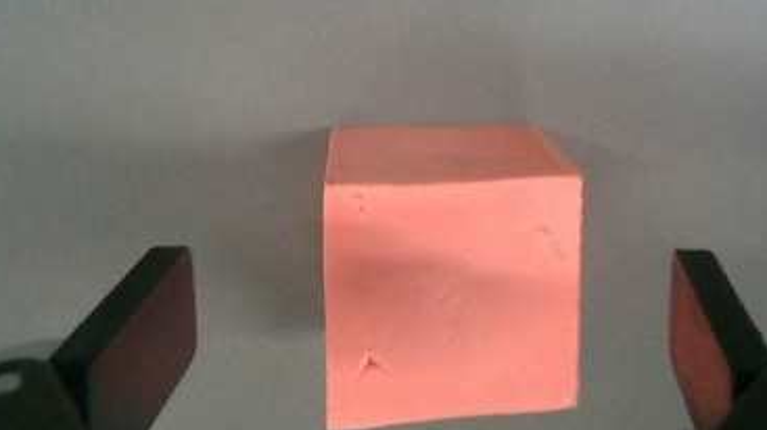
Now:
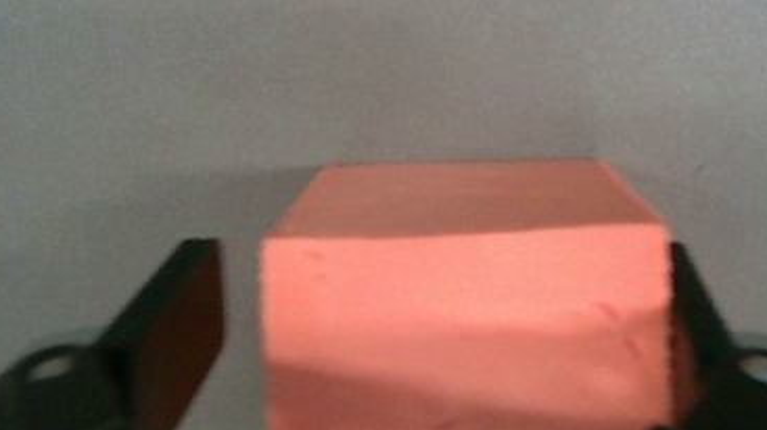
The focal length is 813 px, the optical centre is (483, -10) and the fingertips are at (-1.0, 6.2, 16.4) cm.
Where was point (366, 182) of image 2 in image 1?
[362, 142]
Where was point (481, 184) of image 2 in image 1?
[452, 144]
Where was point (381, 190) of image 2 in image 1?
[376, 149]
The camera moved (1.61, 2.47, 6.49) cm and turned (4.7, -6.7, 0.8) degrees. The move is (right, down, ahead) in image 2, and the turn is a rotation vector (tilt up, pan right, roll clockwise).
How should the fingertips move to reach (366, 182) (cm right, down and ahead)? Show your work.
Match in image 1: (362, 142)
Lens distortion: small
With the camera's turn undone = (362, 142) rotated by (-4.7, 6.7, -0.8) degrees = (459, 211)
Parallax in x = 459 - 366 = 93 px
Pixels from centre = 459 - 483 = -24 px
Depth = (focal length * move right - pixels from centre * move ahead) / parallax = (813 * 1.61 - (-24) * 6.49) / 93 = (1308.93 - (-155.76)) / 93 = 1464.69 / 93 = 15.7 cm
Right of the camera = (x - centre x) * depth / focal length = (366 - 483) * 15.7 / 813 = -2.3 cm
Down from the camera = (y - centre y) * depth / focal length = (182 - (-10)) * 15.7 / 813 = 3.7 cm
From the fingertips = (right, down, depth) - fingertips = (-2.3, 3.7, 15.7) - (-1.0, 6.2, 16.4) = (-1.3, -2.5, -0.7) cm
Between the fingers? no
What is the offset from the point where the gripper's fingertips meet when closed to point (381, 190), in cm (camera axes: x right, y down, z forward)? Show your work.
Match in image 1: (376, 149)
Lens distortion: small
With the camera's turn undone = (376, 149) rotated by (-4.7, 6.7, -0.8) degrees = (473, 219)
Parallax in x = 473 - 381 = 92 px
Pixels from centre = 473 - 483 = -10 px
Depth = (focal length * move right - pixels from centre * move ahead) / parallax = (813 * 1.61 - (-10) * 6.49) / 92 = (1308.93 - (-64.9)) / 92 = 1373.83 / 92 = 14.9 cm
Right of the camera = (x - centre x) * depth / focal length = (381 - 483) * 14.9 / 813 = -1.9 cm
Down from the camera = (y - centre y) * depth / focal length = (190 - (-10)) * 14.9 / 813 = 3.7 cm
From the fingertips = (right, down, depth) - fingertips = (-1.9, 3.7, 14.9) - (-1.0, 6.2, 16.4) = (-0.9, -2.5, -1.5) cm
Between the fingers? no
